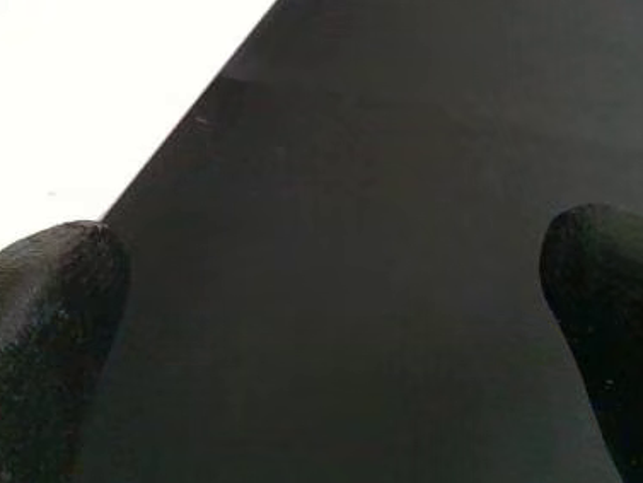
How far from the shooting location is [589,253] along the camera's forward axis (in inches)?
3.33

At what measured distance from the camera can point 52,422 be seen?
0.255ft

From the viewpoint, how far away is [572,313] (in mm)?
89

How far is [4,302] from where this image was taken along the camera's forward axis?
0.225 feet

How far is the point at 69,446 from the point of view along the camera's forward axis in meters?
0.082

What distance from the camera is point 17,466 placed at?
0.071 m

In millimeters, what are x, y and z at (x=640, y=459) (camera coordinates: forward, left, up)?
(82, -35, -24)

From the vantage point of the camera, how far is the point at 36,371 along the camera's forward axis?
74mm

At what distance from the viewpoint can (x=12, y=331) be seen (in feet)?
0.224

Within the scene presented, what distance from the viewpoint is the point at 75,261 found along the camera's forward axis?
74 millimetres

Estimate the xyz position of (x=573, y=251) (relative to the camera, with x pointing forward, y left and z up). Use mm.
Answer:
(86, -30, -1)
